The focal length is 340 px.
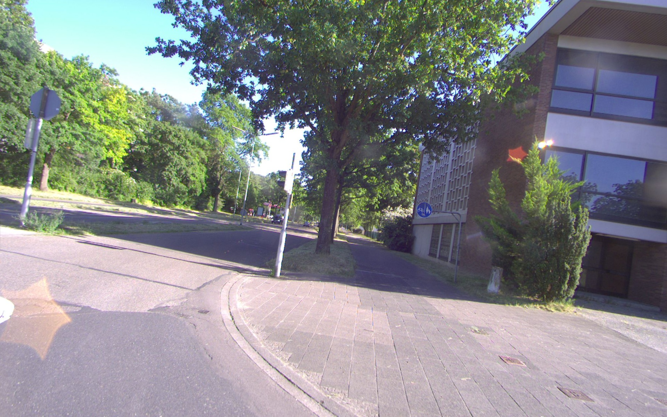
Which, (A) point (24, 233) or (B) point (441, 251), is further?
(B) point (441, 251)

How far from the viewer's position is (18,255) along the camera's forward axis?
6.97 m

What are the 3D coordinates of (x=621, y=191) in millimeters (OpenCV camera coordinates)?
(10563, -919, 12652)

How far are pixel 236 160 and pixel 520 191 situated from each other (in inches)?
2277

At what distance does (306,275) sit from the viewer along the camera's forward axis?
10.6 metres

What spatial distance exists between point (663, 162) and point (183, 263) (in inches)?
659

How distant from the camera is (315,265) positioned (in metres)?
11.8

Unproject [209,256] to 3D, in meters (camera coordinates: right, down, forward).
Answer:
(-4.30, 1.27, 11.77)

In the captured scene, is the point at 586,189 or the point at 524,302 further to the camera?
the point at 586,189

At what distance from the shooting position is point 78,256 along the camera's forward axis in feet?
25.8

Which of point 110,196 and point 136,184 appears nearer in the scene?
point 110,196

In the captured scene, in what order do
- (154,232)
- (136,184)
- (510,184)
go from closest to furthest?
(510,184), (154,232), (136,184)

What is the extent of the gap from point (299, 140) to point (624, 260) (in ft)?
46.6

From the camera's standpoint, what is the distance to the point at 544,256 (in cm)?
962

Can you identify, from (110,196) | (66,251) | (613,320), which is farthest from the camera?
(110,196)

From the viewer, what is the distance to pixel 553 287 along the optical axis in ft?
31.6

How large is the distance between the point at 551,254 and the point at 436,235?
15.4m

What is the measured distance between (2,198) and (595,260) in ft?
106

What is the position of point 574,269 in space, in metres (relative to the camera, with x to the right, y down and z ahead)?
(6.62, 1.36, 9.47)

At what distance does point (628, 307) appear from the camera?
12.3 metres

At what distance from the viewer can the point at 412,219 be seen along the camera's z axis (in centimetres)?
3360

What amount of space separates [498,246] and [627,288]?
7.53 metres

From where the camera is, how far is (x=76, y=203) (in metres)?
28.9
